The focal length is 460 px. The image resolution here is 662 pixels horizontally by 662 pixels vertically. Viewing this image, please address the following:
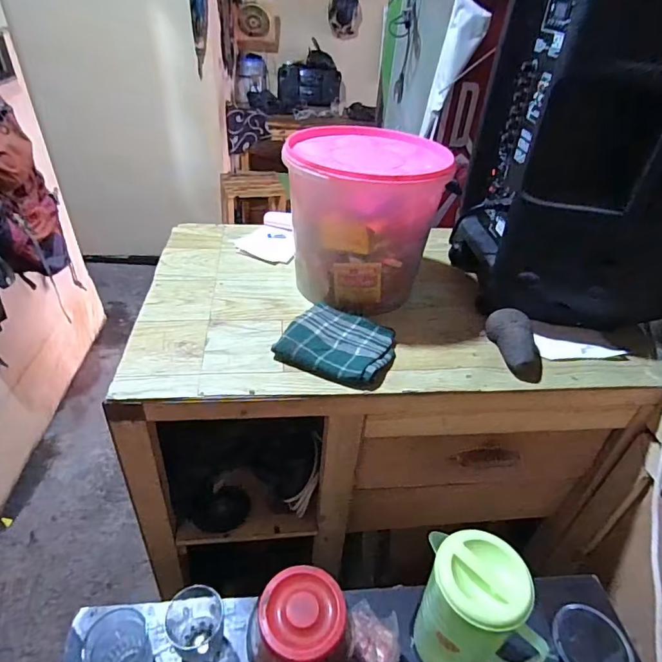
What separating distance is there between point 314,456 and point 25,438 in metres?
1.431

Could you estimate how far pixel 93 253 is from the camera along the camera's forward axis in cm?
257.6

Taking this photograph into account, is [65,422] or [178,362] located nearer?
[178,362]

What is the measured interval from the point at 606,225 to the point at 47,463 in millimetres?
1884

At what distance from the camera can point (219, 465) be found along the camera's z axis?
74.6cm

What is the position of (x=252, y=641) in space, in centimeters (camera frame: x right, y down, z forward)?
(-9.9, 39.0, 57.4)

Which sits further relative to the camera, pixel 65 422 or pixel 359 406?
pixel 65 422

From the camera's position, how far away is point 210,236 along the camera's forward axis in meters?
0.956

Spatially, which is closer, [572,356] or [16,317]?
[572,356]

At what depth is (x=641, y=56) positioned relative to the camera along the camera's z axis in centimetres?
53.5

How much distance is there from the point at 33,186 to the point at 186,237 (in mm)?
839

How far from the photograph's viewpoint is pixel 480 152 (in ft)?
2.590

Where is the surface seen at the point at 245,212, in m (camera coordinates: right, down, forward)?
(-0.432, -0.597, 2.295)

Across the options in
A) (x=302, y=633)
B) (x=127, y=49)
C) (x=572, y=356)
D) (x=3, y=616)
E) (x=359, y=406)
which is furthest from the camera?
(x=127, y=49)

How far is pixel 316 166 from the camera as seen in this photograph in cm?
61.6

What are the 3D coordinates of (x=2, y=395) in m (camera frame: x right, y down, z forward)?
(-1.122, 0.221, 1.559)

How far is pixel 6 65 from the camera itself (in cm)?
153.0

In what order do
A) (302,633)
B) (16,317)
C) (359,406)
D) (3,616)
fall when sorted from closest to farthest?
(302,633) → (359,406) → (3,616) → (16,317)

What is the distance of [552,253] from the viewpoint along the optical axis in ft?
2.232

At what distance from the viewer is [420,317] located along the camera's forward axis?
81.0 centimetres

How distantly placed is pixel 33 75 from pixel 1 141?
115.4cm

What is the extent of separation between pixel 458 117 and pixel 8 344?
1567 millimetres

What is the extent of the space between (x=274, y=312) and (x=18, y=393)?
4.562 feet
